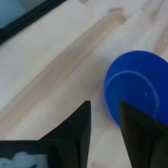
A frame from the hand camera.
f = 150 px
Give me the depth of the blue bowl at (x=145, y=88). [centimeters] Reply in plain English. Roughly 24.5 cm.
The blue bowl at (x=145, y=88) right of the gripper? yes
